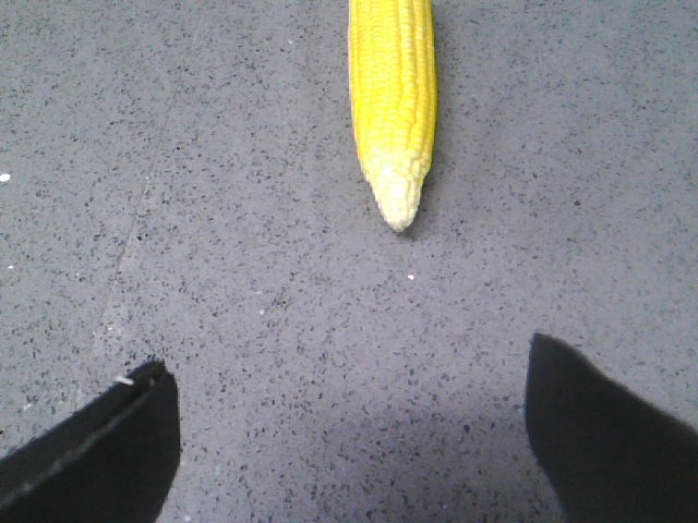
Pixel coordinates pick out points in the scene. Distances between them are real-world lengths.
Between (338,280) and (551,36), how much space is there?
0.229 meters

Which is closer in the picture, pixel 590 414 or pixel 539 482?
pixel 590 414

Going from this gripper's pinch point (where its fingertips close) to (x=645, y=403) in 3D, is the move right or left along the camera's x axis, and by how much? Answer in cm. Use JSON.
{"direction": "right", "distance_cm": 4.6}

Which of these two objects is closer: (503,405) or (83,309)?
(503,405)

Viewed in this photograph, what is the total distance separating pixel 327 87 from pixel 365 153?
85 mm

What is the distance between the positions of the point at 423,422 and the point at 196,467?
0.099 meters

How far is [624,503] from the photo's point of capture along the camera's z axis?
8.2 centimetres

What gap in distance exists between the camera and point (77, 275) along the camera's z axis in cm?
27.1

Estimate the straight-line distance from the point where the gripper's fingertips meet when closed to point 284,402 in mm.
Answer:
133

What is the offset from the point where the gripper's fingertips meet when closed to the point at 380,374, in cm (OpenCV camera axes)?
(1.3, 2.6, 13.1)

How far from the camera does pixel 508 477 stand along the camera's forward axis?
22.7 centimetres

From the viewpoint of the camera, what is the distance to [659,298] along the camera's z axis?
0.876 feet

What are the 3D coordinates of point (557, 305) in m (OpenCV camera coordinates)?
(0.104, 0.028, 0.265)

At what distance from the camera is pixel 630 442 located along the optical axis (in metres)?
0.080

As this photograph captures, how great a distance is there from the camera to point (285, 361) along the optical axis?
25.0 cm

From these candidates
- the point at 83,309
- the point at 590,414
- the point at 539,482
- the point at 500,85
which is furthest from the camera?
the point at 500,85

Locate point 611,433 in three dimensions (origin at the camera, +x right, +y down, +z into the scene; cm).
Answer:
(4.2, 2.9, 8.5)

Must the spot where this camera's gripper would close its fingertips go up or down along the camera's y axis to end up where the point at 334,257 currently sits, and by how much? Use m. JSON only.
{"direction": "up", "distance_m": 0.027}

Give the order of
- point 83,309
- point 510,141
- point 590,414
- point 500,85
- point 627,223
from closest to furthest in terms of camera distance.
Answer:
point 590,414 → point 83,309 → point 627,223 → point 510,141 → point 500,85

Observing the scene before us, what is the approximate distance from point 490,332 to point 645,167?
0.142 m

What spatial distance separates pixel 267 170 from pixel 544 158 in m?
0.159

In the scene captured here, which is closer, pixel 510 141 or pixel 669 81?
pixel 510 141

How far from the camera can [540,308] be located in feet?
0.867

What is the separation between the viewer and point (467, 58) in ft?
1.148

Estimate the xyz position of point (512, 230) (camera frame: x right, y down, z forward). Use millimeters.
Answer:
(88, -10, 286)

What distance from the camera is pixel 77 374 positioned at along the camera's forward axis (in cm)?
24.7

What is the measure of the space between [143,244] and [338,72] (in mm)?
162
